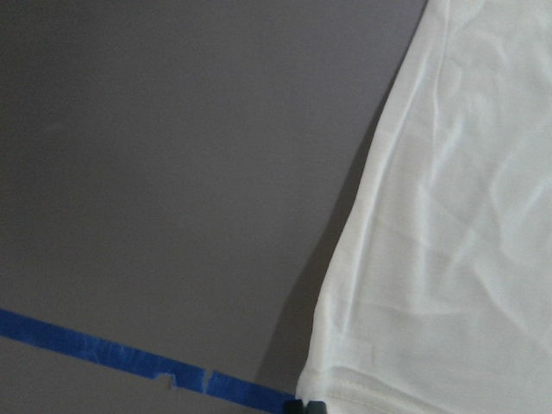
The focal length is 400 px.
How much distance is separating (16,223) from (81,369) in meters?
0.062

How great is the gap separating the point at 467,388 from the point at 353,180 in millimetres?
111

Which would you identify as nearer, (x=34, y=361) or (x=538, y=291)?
(x=34, y=361)

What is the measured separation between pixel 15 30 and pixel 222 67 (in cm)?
7.8

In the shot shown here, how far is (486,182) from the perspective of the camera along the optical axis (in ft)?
0.604

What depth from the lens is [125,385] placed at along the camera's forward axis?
0.160 metres

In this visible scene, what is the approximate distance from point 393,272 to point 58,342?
14.1cm

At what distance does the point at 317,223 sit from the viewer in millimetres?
172

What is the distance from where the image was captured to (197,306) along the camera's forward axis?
0.164m

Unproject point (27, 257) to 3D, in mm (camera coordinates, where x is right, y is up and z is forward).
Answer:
(-95, -18, 153)

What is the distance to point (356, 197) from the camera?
0.174m

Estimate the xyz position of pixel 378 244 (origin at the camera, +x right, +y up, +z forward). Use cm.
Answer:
(4.5, -1.5, 17.6)

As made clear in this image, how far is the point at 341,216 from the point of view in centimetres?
17.3

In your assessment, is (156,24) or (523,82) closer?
(156,24)

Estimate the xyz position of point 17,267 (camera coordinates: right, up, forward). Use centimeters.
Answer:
(-9.9, -2.2, 15.2)

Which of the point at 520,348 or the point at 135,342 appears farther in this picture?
the point at 520,348

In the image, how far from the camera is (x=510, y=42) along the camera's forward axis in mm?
184

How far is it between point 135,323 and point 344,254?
0.297 ft

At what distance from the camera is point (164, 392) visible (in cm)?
16.2

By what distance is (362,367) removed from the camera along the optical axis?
6.93 inches

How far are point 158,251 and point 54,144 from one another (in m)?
0.057
